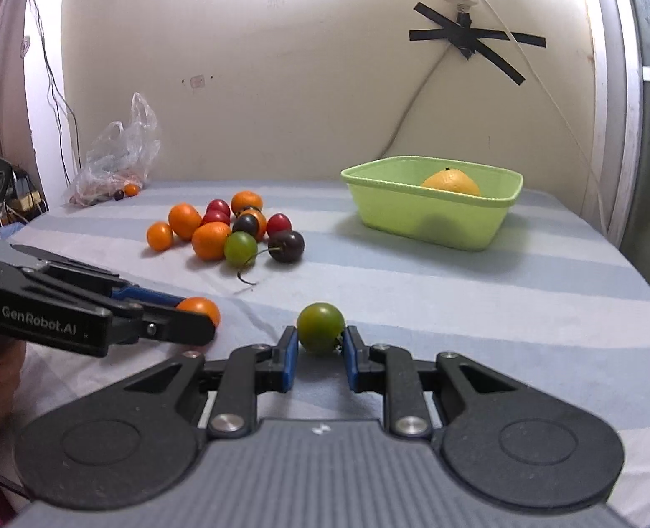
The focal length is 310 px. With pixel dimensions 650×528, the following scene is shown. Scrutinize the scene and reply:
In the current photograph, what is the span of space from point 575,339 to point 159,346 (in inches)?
10.28

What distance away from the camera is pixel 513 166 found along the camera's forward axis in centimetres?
43.3

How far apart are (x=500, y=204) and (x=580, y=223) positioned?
0.219 metres

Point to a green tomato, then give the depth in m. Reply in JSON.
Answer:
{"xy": [319, 332], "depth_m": 0.143}

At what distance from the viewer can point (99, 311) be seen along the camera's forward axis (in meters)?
0.098

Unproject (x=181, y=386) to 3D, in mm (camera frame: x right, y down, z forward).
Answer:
(-37, 32, 70)

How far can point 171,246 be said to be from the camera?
299 mm

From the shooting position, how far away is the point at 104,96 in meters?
0.571

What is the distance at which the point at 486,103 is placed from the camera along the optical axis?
1.308 feet

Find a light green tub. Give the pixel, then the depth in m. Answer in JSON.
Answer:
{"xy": [431, 217], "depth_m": 0.248}

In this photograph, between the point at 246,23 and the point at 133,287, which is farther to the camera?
the point at 246,23

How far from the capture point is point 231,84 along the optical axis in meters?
0.497

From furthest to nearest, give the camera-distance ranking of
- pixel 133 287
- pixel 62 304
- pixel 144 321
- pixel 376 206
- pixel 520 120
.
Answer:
pixel 520 120
pixel 376 206
pixel 133 287
pixel 144 321
pixel 62 304

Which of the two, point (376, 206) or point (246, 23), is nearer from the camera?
point (376, 206)

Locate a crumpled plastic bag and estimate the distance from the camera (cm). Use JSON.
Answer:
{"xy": [117, 155], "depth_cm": 54.6}

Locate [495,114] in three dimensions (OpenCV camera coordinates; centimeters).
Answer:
(27.5, -23.9, 40.1)

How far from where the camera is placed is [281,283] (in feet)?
0.744

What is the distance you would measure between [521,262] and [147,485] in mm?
277

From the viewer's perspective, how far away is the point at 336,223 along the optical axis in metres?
0.324

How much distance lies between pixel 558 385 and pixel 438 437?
12.6 cm
